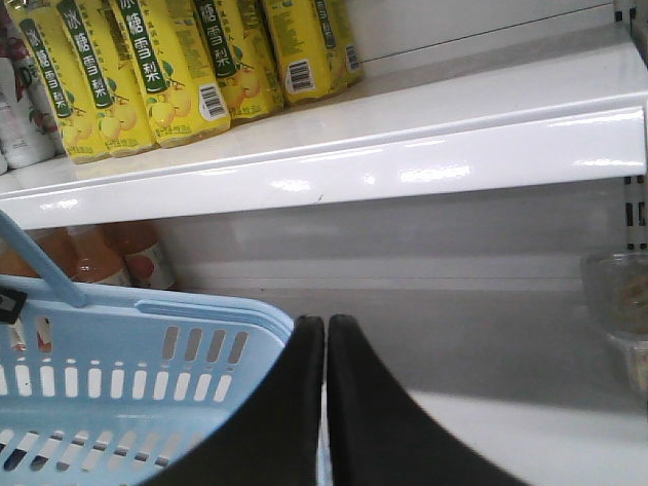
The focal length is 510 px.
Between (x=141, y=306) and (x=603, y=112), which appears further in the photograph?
(x=141, y=306)

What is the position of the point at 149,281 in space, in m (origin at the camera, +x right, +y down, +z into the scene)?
(-0.310, 0.068, 0.905)

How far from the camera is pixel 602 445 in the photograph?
1.383 ft

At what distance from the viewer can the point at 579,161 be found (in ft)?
0.723

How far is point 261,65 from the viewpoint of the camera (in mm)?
486

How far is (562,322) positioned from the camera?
581mm

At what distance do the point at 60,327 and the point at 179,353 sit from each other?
0.073 m

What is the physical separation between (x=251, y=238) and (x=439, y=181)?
0.607m

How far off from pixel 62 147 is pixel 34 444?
50.7 centimetres

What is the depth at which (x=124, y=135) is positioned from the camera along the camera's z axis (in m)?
0.466

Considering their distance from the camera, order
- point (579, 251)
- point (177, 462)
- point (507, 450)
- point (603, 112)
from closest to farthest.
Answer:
point (177, 462), point (603, 112), point (507, 450), point (579, 251)

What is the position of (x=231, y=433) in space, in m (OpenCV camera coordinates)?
(-0.013, 0.026, 0.072)

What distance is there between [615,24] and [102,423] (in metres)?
0.553

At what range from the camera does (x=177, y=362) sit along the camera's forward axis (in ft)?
1.066

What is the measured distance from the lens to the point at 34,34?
1.540ft

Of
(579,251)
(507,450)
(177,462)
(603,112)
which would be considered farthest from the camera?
(579,251)

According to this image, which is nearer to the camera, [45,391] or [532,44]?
[45,391]

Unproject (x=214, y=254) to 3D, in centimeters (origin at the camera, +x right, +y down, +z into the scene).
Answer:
(-19.3, 2.0, 88.9)

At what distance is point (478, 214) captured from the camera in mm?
639

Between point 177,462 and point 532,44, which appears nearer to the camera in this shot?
point 177,462

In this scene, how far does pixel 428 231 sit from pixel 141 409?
0.439 metres

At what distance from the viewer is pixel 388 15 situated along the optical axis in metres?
0.574

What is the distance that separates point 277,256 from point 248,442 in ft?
2.483
